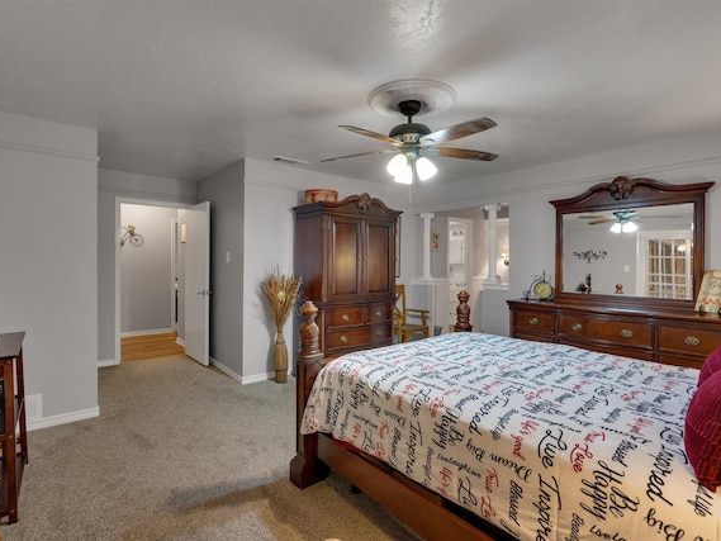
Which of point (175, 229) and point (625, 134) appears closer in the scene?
point (625, 134)

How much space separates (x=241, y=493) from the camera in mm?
2165

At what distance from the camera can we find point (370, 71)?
7.15 ft

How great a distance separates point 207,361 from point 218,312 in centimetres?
60

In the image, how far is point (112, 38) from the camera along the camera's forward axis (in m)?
1.89

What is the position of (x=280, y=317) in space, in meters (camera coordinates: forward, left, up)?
(4.16, 0.85, -0.50)

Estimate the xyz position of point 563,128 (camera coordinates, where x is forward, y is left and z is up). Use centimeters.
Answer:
(310, -160, 112)

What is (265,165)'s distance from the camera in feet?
13.8

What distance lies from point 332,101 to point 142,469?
262 cm

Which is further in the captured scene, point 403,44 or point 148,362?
point 148,362

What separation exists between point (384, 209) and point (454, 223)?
2403 mm

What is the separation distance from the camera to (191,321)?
5.07 m

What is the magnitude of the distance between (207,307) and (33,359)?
1815 mm

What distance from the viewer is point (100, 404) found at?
3.45 metres

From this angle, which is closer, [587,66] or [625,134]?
[587,66]

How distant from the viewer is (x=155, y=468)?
242 cm

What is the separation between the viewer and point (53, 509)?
2.02m

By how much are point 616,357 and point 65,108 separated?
3.93 m

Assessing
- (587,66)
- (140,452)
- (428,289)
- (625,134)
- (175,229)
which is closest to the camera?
(587,66)

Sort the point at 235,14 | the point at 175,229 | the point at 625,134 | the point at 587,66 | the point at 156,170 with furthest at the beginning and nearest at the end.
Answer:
the point at 175,229, the point at 156,170, the point at 625,134, the point at 587,66, the point at 235,14

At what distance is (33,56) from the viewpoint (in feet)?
6.70

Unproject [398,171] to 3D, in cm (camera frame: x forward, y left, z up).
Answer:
(259, -25, 65)

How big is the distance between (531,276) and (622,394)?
9.42 ft
